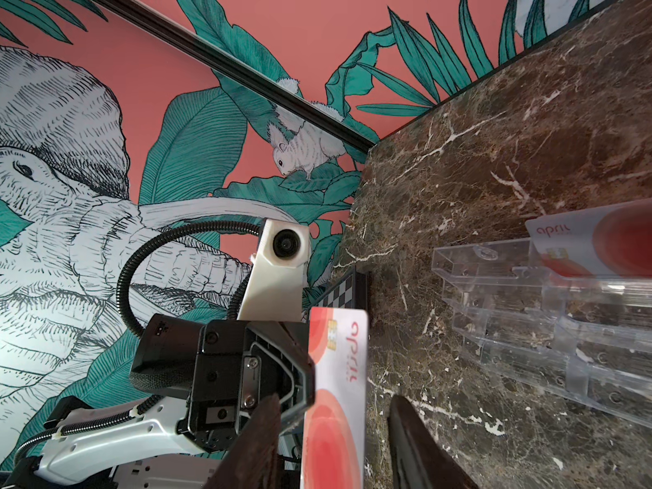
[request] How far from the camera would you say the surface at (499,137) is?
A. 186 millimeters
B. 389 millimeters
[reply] B
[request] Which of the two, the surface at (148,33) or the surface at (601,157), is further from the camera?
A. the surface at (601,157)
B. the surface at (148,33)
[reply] B
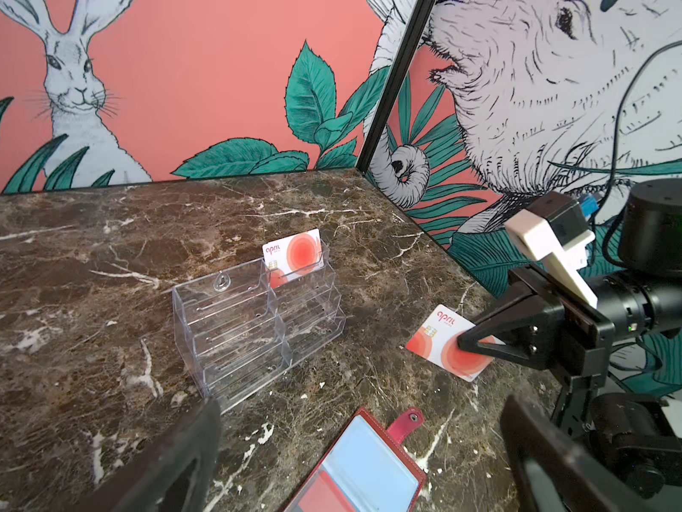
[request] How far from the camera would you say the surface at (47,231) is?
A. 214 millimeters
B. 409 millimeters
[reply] B
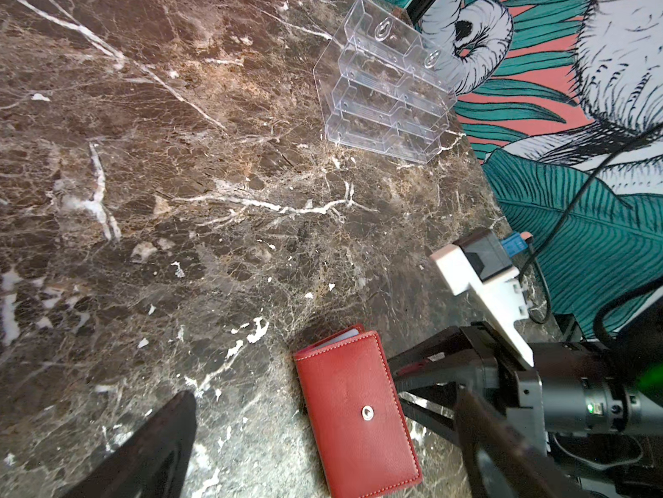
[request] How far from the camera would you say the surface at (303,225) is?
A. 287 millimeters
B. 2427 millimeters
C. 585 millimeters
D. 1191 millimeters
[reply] A
